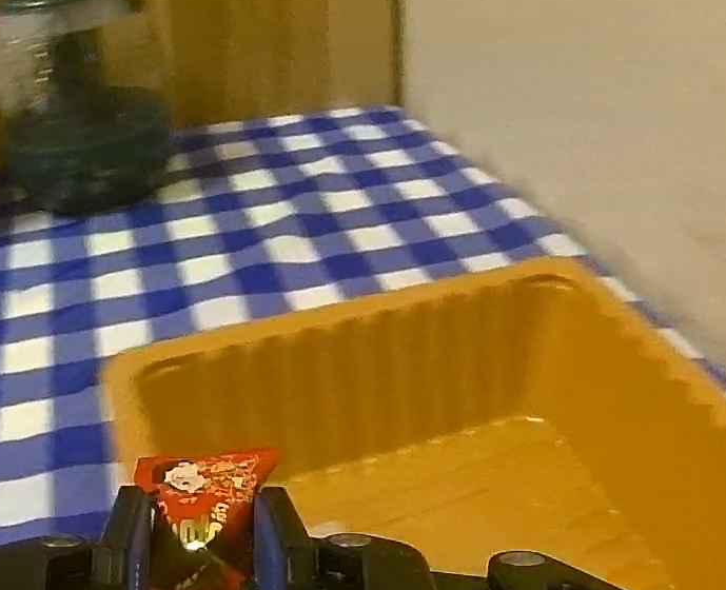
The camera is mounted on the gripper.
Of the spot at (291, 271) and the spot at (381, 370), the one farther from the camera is the spot at (291, 271).
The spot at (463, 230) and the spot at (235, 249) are 0.15 meters apart.
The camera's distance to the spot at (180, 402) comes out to 0.30 meters.
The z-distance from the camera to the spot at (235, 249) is 0.50 meters.
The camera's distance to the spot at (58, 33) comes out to 0.46 meters.
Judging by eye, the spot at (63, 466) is 0.33 meters from the camera.
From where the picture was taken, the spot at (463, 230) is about 0.51 meters away.
